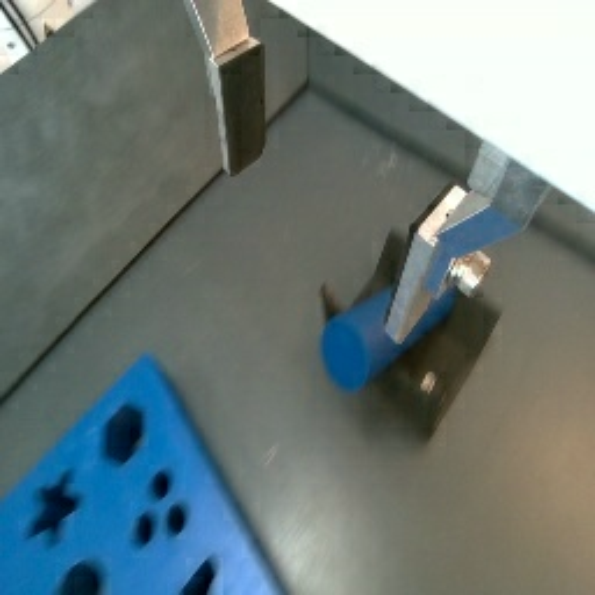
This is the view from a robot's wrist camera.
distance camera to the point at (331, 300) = 0.320 m
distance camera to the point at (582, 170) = 0.060 m
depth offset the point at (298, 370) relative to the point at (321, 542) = 0.068 m
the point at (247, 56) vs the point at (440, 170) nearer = the point at (247, 56)
